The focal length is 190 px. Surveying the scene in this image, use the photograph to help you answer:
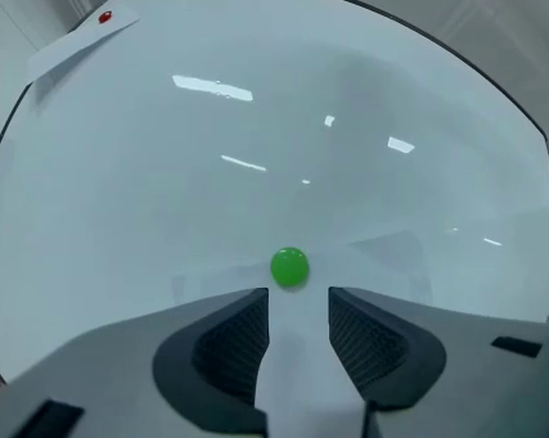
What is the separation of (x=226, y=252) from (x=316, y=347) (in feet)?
0.360

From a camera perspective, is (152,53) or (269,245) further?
(152,53)

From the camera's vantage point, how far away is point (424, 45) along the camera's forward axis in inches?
7.45

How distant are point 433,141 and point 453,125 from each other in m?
0.060

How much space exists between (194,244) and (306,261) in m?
0.092

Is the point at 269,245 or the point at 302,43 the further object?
the point at 302,43

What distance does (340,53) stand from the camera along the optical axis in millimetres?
182

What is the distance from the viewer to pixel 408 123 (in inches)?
6.78

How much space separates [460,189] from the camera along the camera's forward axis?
164 millimetres

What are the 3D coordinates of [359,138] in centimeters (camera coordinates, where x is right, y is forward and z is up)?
(8.4, 17.0, 8.1)

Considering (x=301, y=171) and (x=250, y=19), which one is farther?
(x=250, y=19)

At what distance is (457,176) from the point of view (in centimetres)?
16.6

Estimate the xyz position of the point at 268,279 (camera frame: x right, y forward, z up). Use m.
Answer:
(-0.006, 0.157, -0.049)

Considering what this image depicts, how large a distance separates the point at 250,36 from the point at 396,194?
25.8 centimetres

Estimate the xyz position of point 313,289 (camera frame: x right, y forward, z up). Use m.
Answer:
(0.030, 0.156, -0.059)

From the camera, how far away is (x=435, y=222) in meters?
0.161

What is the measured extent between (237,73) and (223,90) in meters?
0.027

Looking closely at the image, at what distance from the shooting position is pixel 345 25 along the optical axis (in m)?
0.188

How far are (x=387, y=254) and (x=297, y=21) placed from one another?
0.319m

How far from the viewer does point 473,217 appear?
0.527 feet

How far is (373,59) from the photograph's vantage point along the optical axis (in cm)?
18.2
